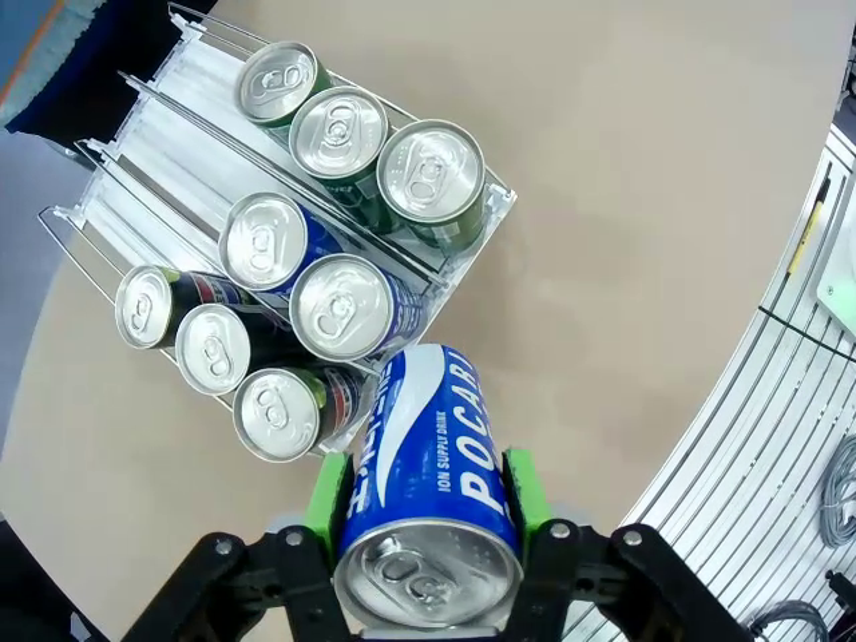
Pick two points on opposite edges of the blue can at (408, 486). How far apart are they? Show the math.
Real size ≈ 4.2 cm
Opposite edges: (355, 486), (503, 486)
Size in pixels = 503 - 355 = 148 px
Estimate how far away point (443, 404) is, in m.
0.161
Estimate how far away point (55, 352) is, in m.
0.415
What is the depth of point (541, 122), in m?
0.354
